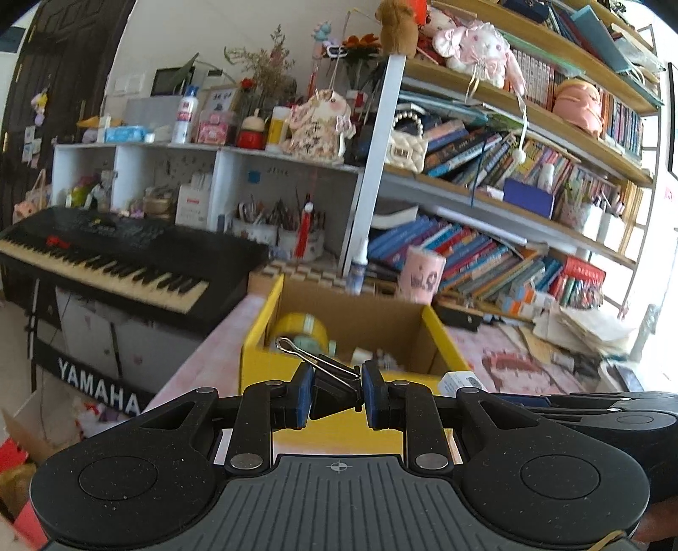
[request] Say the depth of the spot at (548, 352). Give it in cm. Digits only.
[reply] 67.8
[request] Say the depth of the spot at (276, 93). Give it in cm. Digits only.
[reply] 74.7
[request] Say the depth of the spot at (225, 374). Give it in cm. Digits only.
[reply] 39.9
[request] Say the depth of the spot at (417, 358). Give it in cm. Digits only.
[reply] 47.0
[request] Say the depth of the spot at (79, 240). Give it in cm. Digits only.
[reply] 62.2
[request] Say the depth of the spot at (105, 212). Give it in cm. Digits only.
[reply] 76.5
